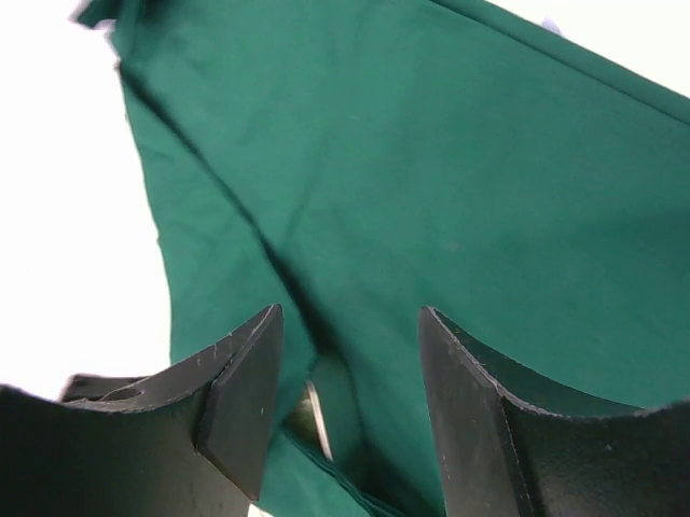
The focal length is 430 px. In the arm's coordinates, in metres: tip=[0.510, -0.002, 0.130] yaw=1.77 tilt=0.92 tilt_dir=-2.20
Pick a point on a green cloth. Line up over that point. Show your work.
Green cloth: pixel (360, 162)
Going straight down, the gripper lands at: (488, 259)
Error right in the image ~ -0.091 m
Error up in the image ~ 0.051 m
Image right, in the arm's axes = (cos(yaw), sin(yaw)) = (cos(1.77), sin(1.77)) = (-0.198, 0.980)
Image up, in the arm's axes = (-sin(yaw), cos(yaw)) = (-0.980, -0.198)
Move = error right * image right + error up * image up = -0.091 * (-0.198, 0.980) + 0.051 * (-0.980, -0.198) = (-0.032, -0.099) m
Target = tip + move = (0.510, -0.002) + (-0.032, -0.099) = (0.478, -0.101) m
Length of the move = sqrt((-0.032)**2 + (-0.099)**2) = 0.104 m
Lined up to begin with (within 0.02 m)? 0.104 >= 0.02, so no
